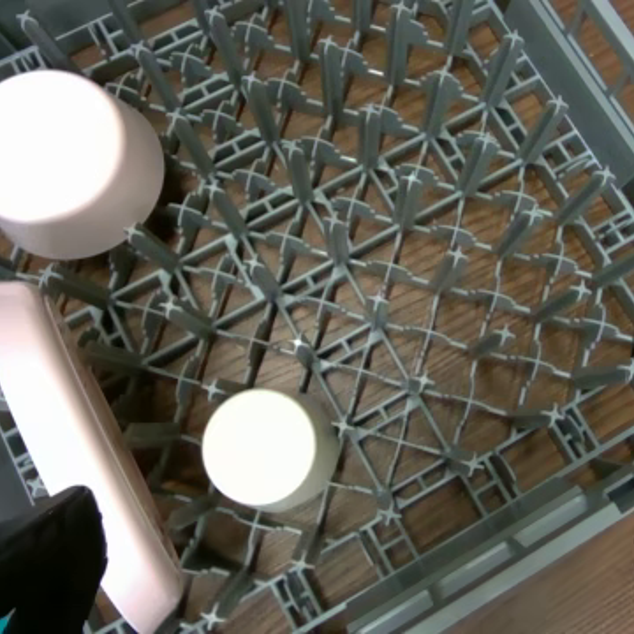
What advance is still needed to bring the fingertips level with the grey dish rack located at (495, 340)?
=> 0.258 meters.
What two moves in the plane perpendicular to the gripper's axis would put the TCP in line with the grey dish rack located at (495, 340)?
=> Right by 0.078 meters, down by 0.098 meters.
